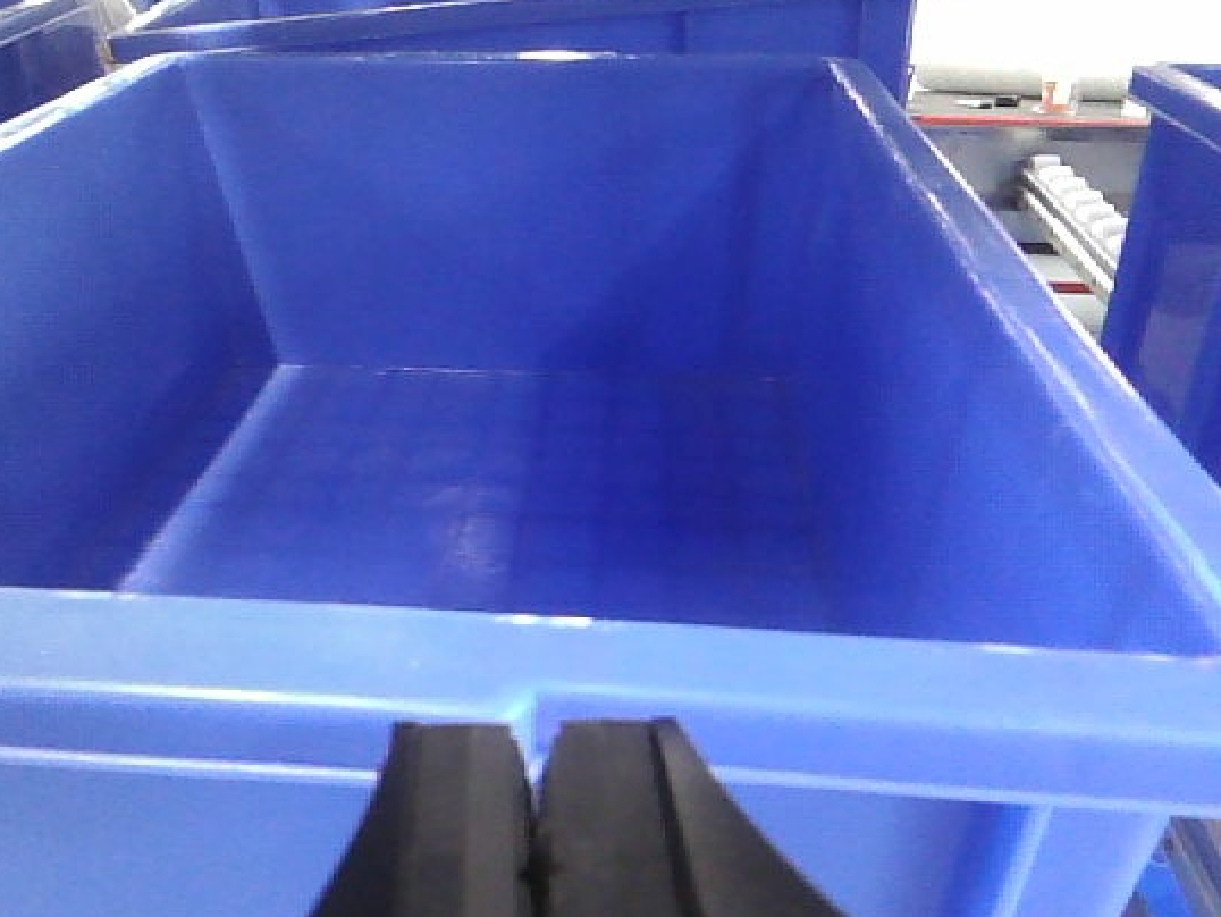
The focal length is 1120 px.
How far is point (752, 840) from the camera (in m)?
0.090
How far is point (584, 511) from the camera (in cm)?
51.0
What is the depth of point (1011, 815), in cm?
18.2
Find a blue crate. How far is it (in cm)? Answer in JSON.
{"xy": [781, 19], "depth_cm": 65.3}
